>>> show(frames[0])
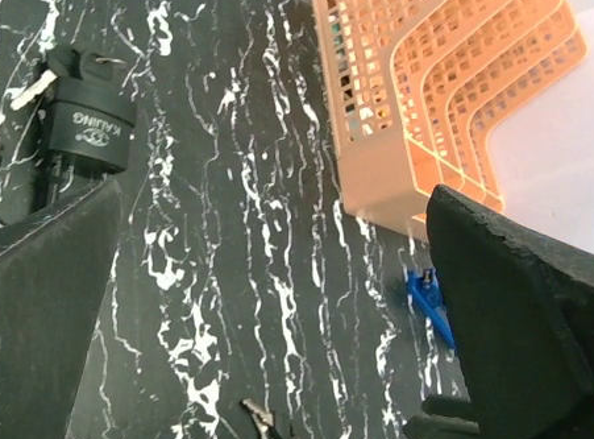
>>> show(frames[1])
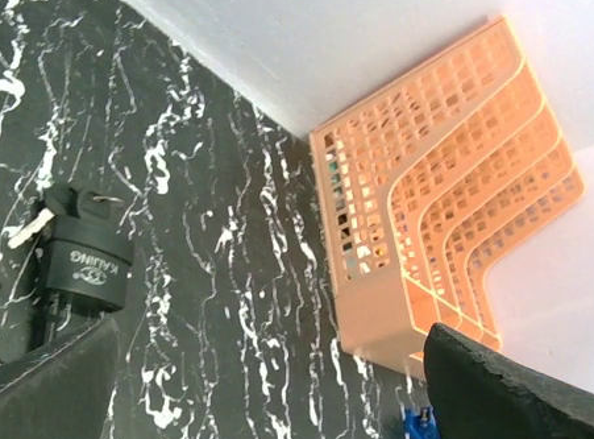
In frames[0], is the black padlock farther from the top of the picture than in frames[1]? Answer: no
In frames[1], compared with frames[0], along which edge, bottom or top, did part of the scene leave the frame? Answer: bottom
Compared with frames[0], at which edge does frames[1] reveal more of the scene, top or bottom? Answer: top
